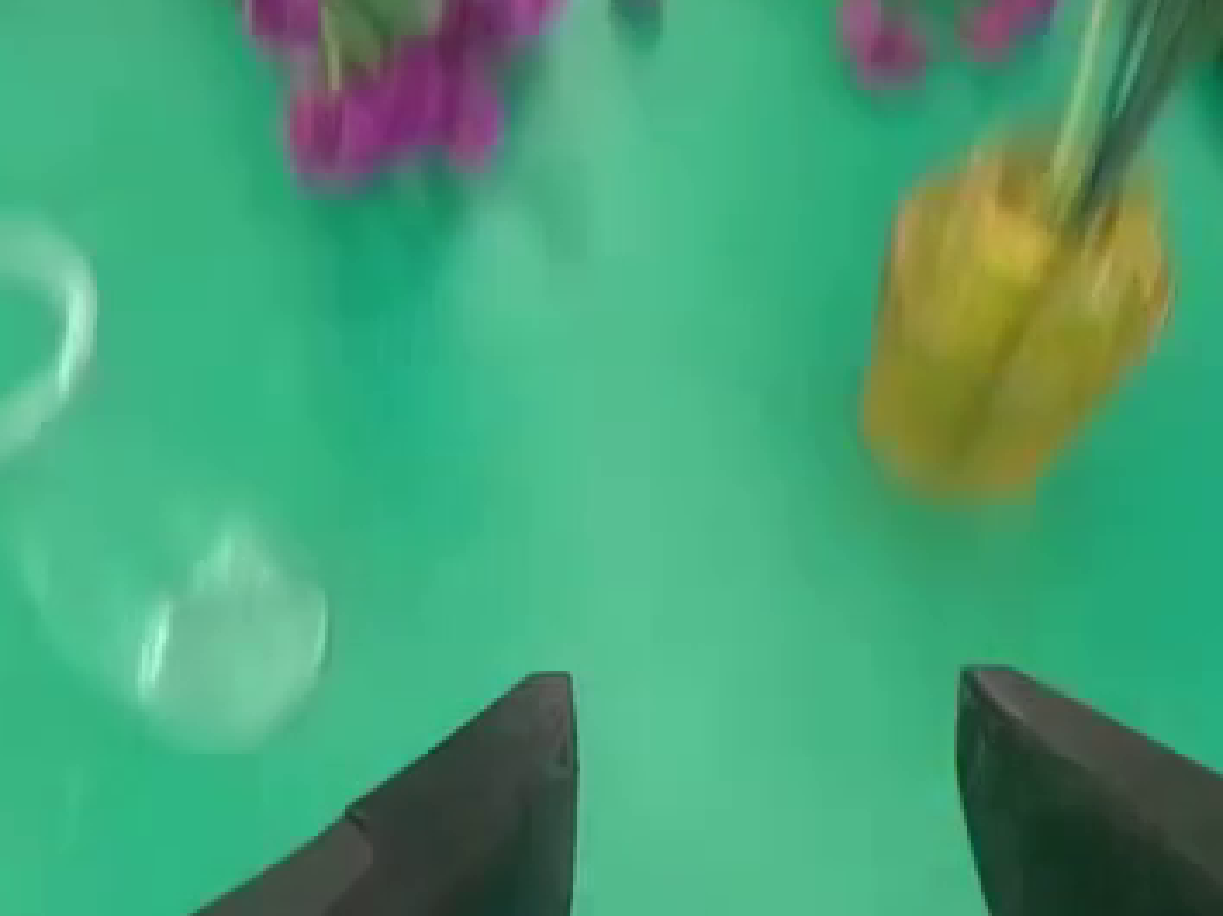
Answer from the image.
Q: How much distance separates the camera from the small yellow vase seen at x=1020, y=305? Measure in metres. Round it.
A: 0.27 metres
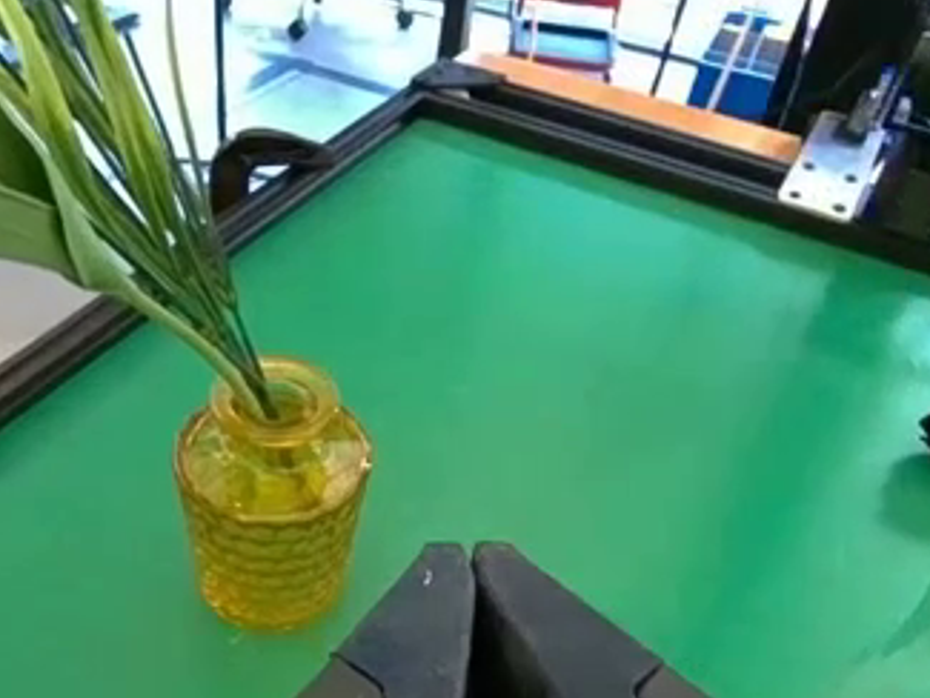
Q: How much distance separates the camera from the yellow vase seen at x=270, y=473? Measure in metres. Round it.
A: 0.32 metres
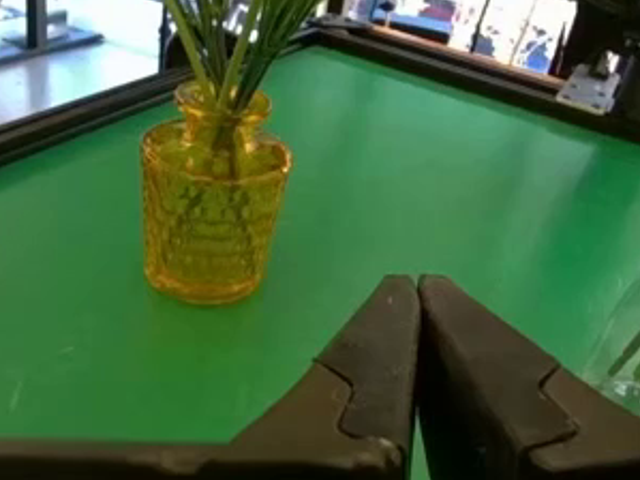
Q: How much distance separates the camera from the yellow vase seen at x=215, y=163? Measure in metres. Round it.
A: 0.32 metres
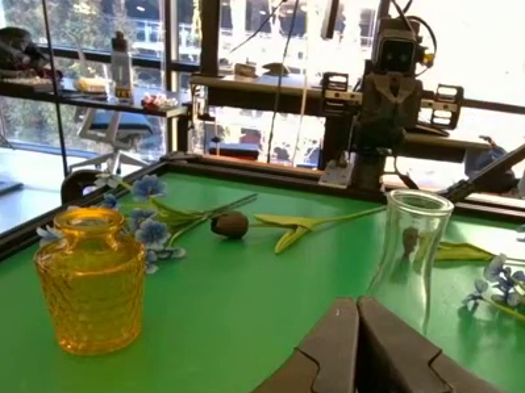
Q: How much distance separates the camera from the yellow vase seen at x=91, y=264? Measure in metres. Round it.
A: 0.29 metres
